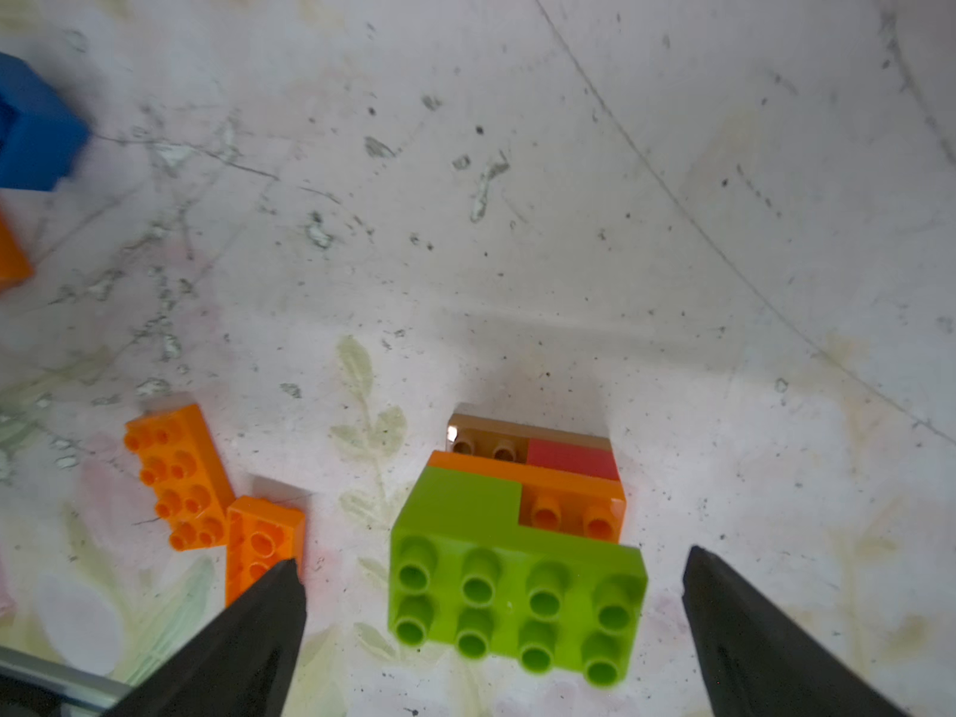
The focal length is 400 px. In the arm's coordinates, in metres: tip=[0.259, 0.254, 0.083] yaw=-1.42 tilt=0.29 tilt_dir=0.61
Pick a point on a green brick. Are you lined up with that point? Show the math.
Green brick: at (534, 596)
Going straight down, the gripper lands at: (494, 576)
Offset right in the image ~ 0.009 m
Offset up in the image ~ -0.004 m
Image right, in the arm's axes = (cos(yaw), sin(yaw)) = (cos(-1.42), sin(-1.42)) = (0.150, -0.989)
Image up, in the arm's axes = (-sin(yaw), cos(yaw)) = (0.989, 0.150)
Move = offset right * image right + offset up * image up = 0.009 * (0.150, -0.989) + (-0.004) * (0.989, 0.150) = (-0.003, -0.010) m
New position = tip + move = (0.259, 0.254) + (-0.003, -0.010) = (0.256, 0.244) m
Length of the move = sqrt((-0.003)**2 + (-0.010)**2) = 0.010 m
Lined up (within 0.02 m)? 0.010 < 0.02, so yes
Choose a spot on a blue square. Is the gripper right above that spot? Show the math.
Blue square: at (28, 160)
Going straight down, the gripper lands at: (494, 576)
Offset right in the image ~ -0.177 m
Offset up in the image ~ 0.100 m
Image right, in the arm's axes = (cos(yaw), sin(yaw)) = (cos(-1.42), sin(-1.42)) = (0.150, -0.989)
Image up, in the arm's axes = (-sin(yaw), cos(yaw)) = (0.989, 0.150)
Move = offset right * image right + offset up * image up = -0.177 * (0.150, -0.989) + 0.100 * (0.989, 0.150) = (0.072, 0.190) m
New position = tip + move = (0.259, 0.254) + (0.072, 0.190) = (0.331, 0.444) m
Length of the move = sqrt(0.072**2 + 0.190**2) = 0.203 m
Lined up (within 0.02 m)? 0.203 >= 0.02, so no
